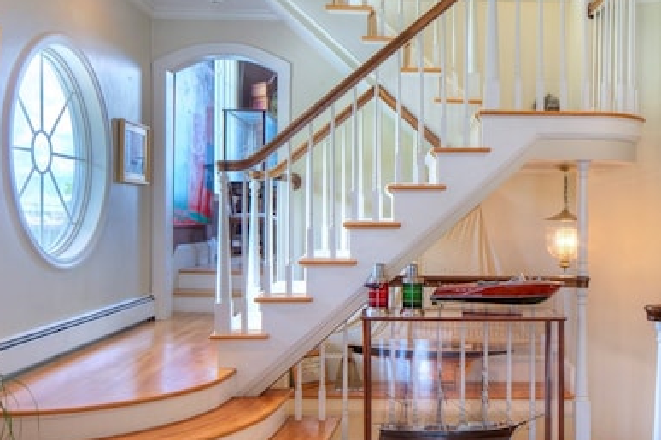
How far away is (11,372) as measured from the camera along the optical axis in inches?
138

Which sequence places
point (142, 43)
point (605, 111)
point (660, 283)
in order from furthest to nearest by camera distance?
point (142, 43) → point (660, 283) → point (605, 111)

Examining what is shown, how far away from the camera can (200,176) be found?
7.43 meters

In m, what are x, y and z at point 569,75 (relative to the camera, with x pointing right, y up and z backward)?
(1.84, 1.11, -4.74)

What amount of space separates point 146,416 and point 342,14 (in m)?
2.80

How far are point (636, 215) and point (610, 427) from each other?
160 cm

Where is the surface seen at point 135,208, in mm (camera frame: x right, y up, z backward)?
(-1508, 83, -5206)

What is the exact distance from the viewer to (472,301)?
11.2 feet

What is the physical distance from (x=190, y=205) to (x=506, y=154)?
175 inches

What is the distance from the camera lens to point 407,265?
3.54m

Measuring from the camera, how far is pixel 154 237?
5406 mm

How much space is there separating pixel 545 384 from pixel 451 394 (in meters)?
0.63

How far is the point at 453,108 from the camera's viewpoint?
417 centimetres

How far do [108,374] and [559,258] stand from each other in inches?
114

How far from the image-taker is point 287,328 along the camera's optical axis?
3.54m

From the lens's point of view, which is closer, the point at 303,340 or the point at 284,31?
the point at 303,340

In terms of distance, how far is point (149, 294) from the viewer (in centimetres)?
541

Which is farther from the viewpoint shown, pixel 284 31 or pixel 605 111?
pixel 284 31

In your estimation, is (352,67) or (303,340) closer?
(303,340)

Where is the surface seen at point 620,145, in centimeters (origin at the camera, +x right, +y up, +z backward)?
(162, 42, -341)

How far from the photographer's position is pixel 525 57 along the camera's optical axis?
4.82m

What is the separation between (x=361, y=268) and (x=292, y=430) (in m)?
0.96

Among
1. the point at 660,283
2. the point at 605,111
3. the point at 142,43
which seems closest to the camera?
the point at 605,111
